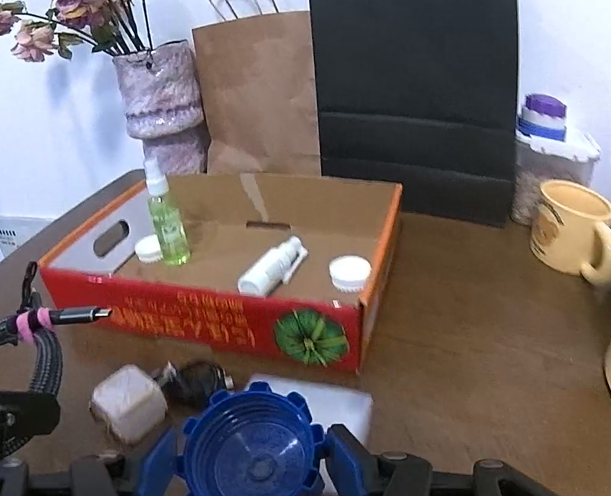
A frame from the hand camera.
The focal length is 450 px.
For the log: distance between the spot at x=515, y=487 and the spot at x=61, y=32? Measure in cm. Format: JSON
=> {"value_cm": 77.2}
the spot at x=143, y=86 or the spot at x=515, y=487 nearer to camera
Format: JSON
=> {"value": "spot at x=515, y=487"}
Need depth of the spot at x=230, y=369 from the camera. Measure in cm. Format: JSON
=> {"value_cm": 35.4}
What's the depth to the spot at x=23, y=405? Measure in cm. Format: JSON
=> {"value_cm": 13.0}
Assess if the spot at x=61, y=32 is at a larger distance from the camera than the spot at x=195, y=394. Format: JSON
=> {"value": true}
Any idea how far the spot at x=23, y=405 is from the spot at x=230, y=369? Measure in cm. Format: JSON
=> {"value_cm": 23.3}
